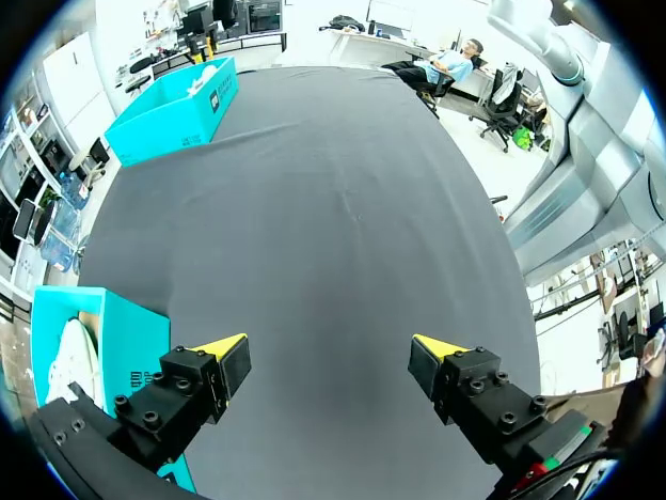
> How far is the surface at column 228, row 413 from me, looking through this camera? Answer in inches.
Approximately 8.5 in
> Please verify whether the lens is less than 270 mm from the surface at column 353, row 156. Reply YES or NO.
NO
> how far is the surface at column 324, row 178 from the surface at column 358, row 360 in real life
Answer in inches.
Approximately 12.2 in
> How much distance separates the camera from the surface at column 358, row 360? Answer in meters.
Approximately 0.269 m
